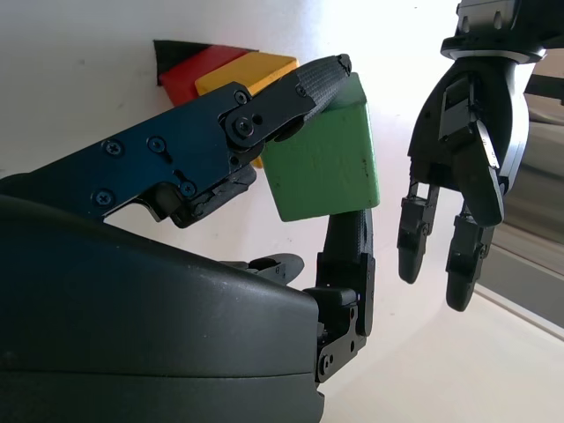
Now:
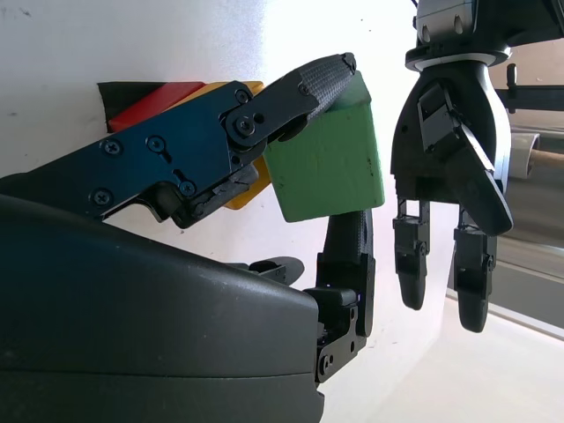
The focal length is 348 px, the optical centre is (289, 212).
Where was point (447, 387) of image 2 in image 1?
[432, 359]
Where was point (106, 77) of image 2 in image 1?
[160, 35]
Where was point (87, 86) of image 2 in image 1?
[144, 42]
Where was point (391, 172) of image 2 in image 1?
[409, 154]
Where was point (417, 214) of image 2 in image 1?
[425, 197]
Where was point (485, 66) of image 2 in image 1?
[516, 64]
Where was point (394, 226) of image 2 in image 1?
[402, 204]
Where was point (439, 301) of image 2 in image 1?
[440, 281]
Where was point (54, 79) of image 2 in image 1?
[117, 34]
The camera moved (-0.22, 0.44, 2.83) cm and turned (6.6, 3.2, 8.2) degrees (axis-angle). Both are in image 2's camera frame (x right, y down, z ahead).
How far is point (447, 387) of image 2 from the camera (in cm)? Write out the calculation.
Match in image 1: (432, 359)
Lens distortion: small
Without the rotation = (432, 359) rotated by (-6.6, -3.2, -8.2) degrees = (440, 383)
Parallax in x = 440 - 447 = -7 px, too small to triangulate
Estimated depth ≈ 73.4 cm
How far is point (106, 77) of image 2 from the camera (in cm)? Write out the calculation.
Match in image 1: (160, 35)
Lens distortion: small
Without the rotation = (160, 35) rotated by (-6.6, -3.2, -8.2) degrees = (123, 100)
Parallax in y = 100 - 77 = 23 px
Pixels from centre = 100 - 212 = -112 px
Depth = (focal length * move down - pixels from centre * move ahead) / parallax = (348 * 0.44 - (-112) * 2.83) / 23 = (153.12 - (-316.96)) / 23 = 470.08 / 23 = 20.4 cm
